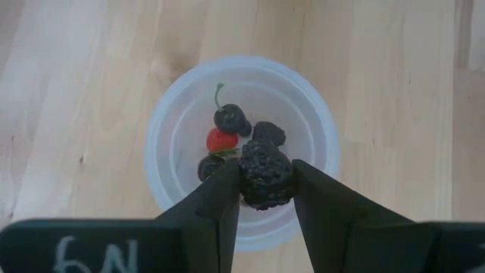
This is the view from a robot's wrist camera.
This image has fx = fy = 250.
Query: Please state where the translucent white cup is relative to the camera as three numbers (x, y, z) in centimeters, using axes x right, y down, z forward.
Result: 2.3, -2.5, 16.2
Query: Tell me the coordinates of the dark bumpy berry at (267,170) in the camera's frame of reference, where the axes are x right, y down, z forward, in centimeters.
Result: 1.0, 1.3, 9.6
